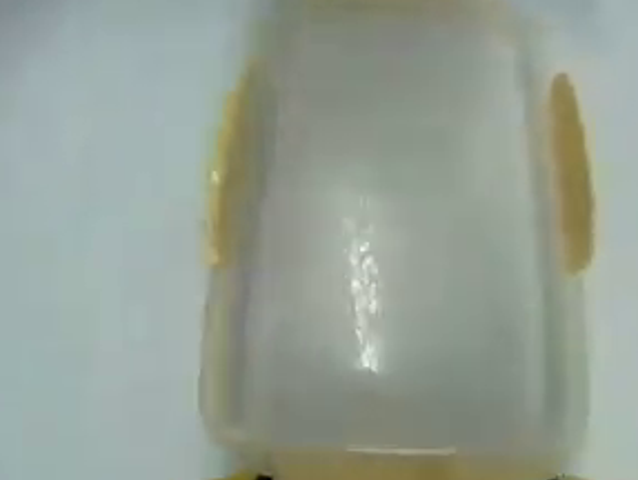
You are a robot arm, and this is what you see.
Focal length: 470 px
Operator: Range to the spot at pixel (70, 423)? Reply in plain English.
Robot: Approximately 5.3 inches.
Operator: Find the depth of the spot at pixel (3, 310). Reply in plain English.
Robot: I'd estimate 5.9 inches.
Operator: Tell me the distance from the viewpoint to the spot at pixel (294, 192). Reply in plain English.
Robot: It's roughly 5.9 inches from the lens.
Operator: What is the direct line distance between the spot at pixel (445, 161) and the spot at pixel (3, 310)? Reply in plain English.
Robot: Around 6.8 inches, point to point.
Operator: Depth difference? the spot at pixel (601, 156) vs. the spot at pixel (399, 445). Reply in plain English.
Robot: The spot at pixel (601, 156) is farther by 0.9 inches.
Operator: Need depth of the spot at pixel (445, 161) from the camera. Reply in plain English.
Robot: 5.9 inches or so.
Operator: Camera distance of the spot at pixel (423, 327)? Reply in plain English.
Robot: The depth is 5.2 inches.
